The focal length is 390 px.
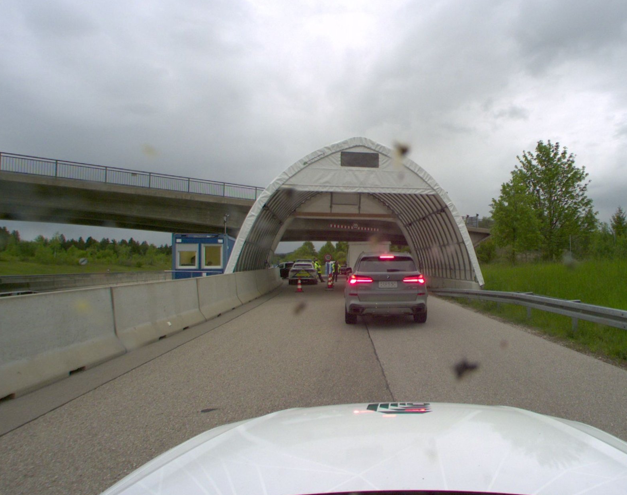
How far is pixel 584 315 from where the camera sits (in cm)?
622

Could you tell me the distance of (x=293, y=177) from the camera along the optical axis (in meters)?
16.3

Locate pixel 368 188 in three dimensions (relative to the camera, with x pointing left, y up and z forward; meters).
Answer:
(-2.42, 2.45, 16.17)

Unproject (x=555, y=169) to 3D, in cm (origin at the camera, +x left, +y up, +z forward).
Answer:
(-1846, 597, 2646)

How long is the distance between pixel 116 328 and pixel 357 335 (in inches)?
168

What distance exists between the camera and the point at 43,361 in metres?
5.88

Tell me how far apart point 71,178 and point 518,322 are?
28918mm

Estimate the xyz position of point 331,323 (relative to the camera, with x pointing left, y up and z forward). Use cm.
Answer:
(-51, -180, 932)

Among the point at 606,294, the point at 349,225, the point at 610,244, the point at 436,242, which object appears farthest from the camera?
the point at 349,225

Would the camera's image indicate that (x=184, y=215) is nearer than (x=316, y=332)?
No

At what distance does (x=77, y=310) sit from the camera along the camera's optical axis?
6643mm

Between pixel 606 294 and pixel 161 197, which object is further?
pixel 161 197

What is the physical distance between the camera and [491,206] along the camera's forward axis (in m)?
25.8

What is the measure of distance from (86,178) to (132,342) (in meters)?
24.9

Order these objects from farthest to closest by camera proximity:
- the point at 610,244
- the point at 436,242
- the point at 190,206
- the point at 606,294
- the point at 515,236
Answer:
the point at 190,206 → the point at 515,236 → the point at 436,242 → the point at 610,244 → the point at 606,294

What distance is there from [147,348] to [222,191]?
25.7 m

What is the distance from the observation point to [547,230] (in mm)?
27723

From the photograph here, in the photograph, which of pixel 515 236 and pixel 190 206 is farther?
pixel 190 206

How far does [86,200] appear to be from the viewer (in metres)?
30.6

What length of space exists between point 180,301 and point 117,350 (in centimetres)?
278

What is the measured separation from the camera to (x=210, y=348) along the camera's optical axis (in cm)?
725

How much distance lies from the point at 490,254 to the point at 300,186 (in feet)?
82.0

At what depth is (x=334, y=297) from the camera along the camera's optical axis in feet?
53.6
